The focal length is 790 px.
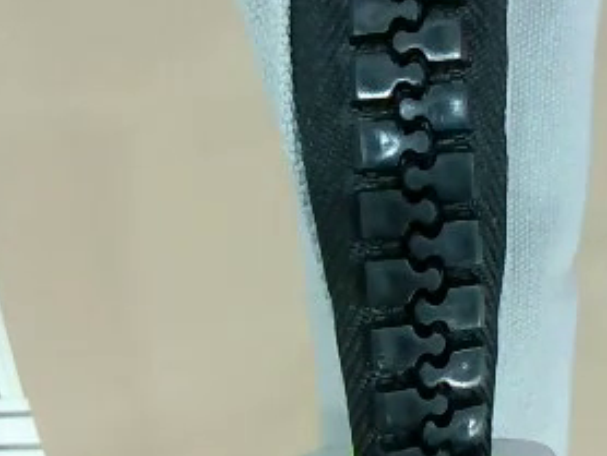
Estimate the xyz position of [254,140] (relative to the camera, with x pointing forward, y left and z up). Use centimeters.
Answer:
(40.8, 2.6, 4.5)

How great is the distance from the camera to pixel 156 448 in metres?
0.46

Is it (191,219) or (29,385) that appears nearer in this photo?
(191,219)

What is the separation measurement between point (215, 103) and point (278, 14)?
31.7 centimetres

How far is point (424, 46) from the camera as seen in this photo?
8.7 centimetres

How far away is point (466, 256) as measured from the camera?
9.0 centimetres

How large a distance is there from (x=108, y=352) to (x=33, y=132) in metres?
0.13

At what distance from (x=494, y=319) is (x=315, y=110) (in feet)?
0.11

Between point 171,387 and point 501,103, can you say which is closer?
point 501,103

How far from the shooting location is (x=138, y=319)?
0.44m

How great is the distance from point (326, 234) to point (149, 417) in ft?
1.26

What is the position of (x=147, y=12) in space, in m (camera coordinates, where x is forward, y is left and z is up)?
(0.405, 0.084, 0.113)

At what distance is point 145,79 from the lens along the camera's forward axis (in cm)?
41.2

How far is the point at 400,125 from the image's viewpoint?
0.291 feet

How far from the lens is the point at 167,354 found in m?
0.44

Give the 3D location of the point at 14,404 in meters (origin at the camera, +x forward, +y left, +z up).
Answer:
(0.624, 0.243, -0.148)

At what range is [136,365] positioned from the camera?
17.56 inches

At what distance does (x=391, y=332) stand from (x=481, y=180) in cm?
2.1

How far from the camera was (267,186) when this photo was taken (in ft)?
1.35

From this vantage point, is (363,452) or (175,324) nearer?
(363,452)

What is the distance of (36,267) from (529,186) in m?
0.38

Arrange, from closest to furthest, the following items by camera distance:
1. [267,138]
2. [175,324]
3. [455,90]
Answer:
[455,90] < [267,138] < [175,324]

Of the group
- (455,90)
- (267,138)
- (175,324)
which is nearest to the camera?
(455,90)
